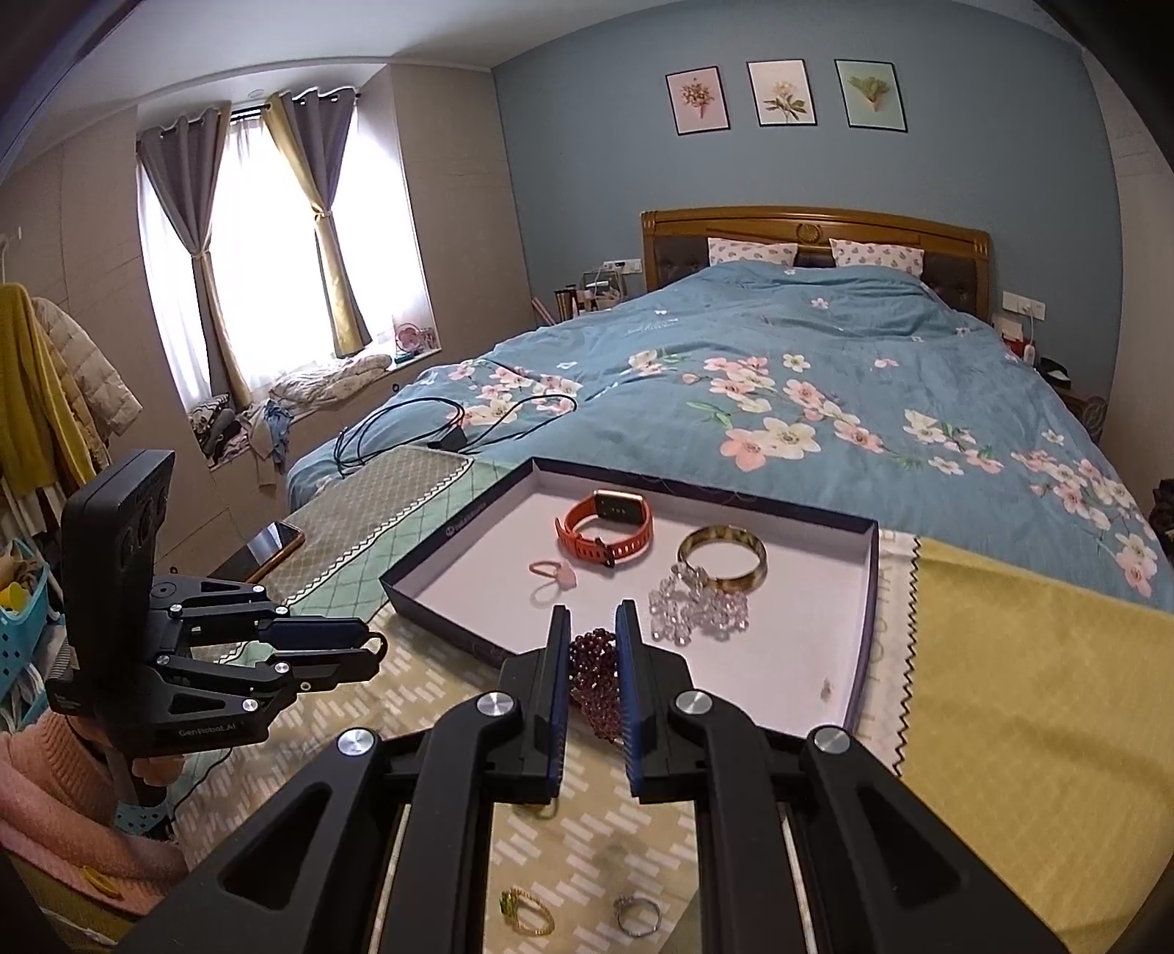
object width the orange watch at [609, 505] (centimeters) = 6.9
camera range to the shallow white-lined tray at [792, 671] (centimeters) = 22.0
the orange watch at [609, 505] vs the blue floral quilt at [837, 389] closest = orange watch
